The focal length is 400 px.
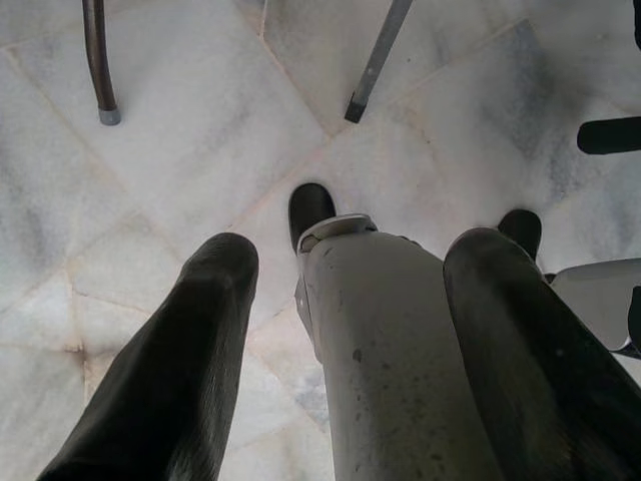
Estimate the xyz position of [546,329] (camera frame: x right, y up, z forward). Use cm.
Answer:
(3.7, -1.4, 6.5)

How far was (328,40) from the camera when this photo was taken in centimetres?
54.5

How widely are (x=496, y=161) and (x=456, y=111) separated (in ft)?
0.314

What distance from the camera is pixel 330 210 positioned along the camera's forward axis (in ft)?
1.855

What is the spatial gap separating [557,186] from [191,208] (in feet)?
1.784

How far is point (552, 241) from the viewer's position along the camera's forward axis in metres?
0.612

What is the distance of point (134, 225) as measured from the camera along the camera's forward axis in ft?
1.868

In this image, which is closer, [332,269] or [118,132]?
[332,269]

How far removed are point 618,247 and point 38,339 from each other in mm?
895

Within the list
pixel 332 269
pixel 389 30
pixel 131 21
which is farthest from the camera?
pixel 131 21

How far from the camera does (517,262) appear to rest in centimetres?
8.1

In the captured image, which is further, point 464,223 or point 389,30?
point 464,223

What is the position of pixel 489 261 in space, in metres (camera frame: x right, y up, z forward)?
(0.035, -0.004, 0.083)

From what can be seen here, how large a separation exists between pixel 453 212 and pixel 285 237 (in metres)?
0.251

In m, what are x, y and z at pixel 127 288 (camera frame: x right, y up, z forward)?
(-0.284, -0.067, 0.583)

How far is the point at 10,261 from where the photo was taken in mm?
567

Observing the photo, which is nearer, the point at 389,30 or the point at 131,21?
the point at 389,30

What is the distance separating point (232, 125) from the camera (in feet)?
1.824

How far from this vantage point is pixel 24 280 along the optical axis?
0.572 meters

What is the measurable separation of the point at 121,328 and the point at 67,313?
8.1cm

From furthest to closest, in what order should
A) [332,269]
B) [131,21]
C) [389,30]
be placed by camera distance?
[131,21]
[389,30]
[332,269]

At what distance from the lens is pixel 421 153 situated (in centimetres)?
57.8

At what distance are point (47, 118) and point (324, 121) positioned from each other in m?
0.378
